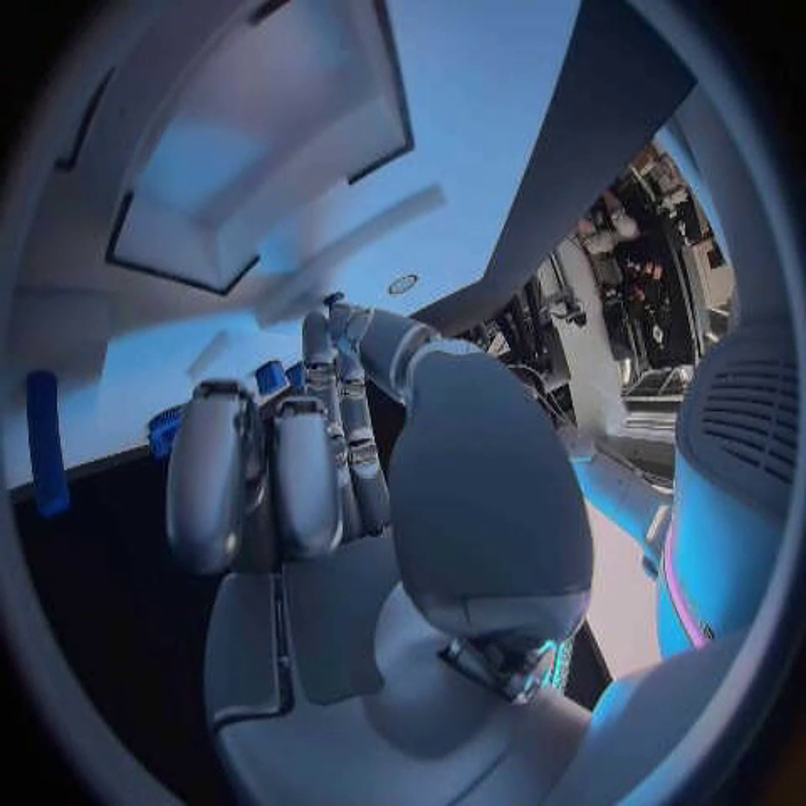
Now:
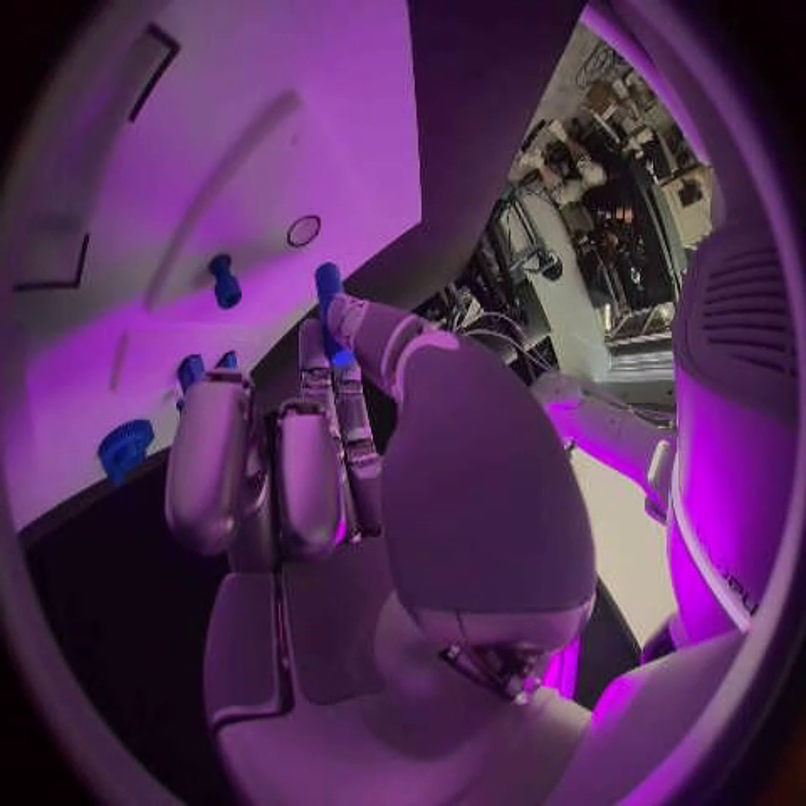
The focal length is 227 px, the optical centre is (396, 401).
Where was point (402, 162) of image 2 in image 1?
[485, 240]
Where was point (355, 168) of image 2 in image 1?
[453, 242]
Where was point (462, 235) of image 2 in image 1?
[507, 288]
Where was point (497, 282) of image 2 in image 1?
[527, 327]
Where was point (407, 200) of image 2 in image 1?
[477, 265]
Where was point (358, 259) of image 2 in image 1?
[425, 302]
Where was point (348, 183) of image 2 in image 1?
[444, 252]
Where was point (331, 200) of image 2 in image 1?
[427, 262]
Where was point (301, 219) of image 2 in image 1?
[404, 277]
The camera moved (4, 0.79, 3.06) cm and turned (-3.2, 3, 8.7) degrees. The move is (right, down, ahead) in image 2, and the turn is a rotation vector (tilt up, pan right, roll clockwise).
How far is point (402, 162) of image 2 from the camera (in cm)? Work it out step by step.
Match in image 1: (485, 240)
Lens distortion: too large to triangulate
Estimated depth: about 11.4 cm
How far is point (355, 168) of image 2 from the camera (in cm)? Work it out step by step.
Match in image 1: (453, 242)
Lens distortion: too large to triangulate
Estimated depth: about 10.0 cm
